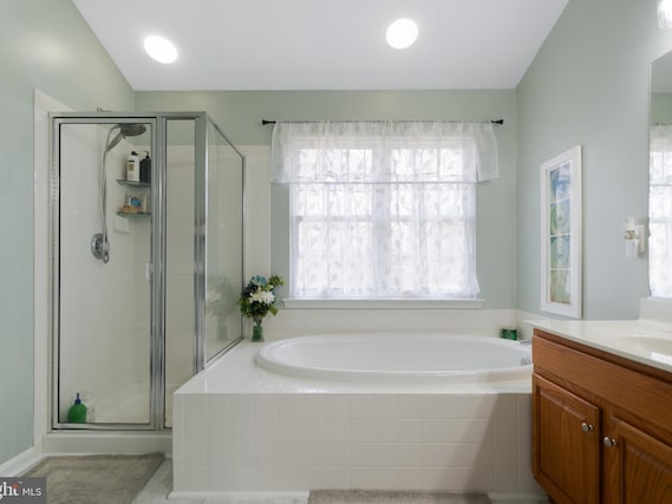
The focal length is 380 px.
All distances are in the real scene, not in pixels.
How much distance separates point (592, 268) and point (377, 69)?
76.0 inches

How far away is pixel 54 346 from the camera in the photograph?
84.6 inches

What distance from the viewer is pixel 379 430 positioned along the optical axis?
5.54 feet

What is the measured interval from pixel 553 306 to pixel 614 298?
55 cm

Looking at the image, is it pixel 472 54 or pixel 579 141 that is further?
pixel 472 54

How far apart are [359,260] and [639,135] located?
1.79 m

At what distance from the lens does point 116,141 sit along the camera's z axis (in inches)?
91.0

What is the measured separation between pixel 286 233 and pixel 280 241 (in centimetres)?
8

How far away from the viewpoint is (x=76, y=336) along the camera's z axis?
226 cm

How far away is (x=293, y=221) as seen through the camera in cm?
293

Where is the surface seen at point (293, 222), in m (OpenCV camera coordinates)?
(-0.33, -0.23, 2.93)

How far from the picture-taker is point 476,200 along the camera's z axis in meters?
2.93

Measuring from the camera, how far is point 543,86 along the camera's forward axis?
2.51 m

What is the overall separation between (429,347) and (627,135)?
1724 millimetres

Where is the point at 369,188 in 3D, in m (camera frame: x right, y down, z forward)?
(0.26, -0.49, 2.89)

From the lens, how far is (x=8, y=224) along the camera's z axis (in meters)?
1.88

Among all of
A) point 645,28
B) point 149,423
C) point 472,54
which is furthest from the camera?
point 472,54

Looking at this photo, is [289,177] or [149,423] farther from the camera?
[289,177]

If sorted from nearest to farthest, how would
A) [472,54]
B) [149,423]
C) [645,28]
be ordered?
1. [645,28]
2. [149,423]
3. [472,54]

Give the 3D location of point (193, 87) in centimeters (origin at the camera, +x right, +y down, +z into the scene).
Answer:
(-110, -127, 294)

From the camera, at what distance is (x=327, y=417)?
1.69 meters

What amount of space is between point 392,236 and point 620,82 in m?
1.60
